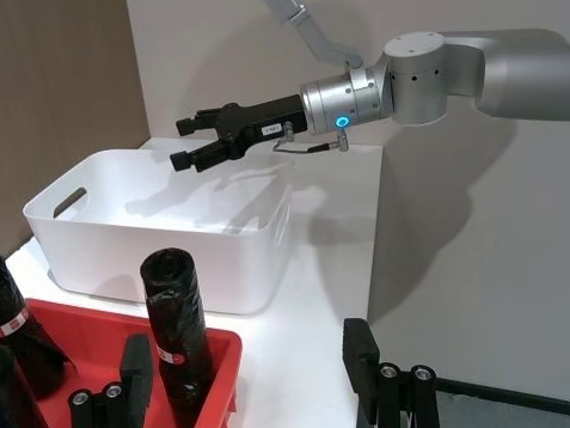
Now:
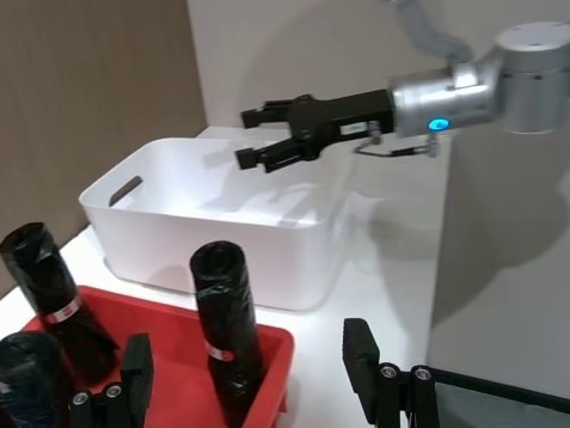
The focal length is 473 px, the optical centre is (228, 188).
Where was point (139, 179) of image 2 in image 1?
[83, 191]
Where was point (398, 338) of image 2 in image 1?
[338, 335]
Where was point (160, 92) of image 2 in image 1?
[103, 103]
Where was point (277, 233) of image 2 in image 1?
[223, 240]
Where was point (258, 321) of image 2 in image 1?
[207, 324]
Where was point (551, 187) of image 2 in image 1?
[470, 191]
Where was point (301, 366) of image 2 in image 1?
[248, 367]
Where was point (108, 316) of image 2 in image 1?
[55, 327]
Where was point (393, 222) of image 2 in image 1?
[331, 227]
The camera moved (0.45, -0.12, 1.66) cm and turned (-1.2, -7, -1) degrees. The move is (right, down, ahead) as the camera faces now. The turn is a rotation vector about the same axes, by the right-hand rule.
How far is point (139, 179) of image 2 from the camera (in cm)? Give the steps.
Same point in image 1: (83, 191)
Lens distortion: small
Without the rotation = (83, 191) rotated by (1.2, 7, 1) degrees = (144, 179)
Parallax in x = 144 − 139 = 5 px, too small to triangulate
Depth ≈ 68.0 cm
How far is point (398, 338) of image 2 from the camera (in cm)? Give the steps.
Same point in image 1: (338, 335)
Lens distortion: small
Without the rotation = (338, 335) rotated by (1.2, 7, 1) degrees = (397, 332)
Parallax in y = 332 − 338 = -6 px, too small to triangulate
Depth ≈ 45.8 cm
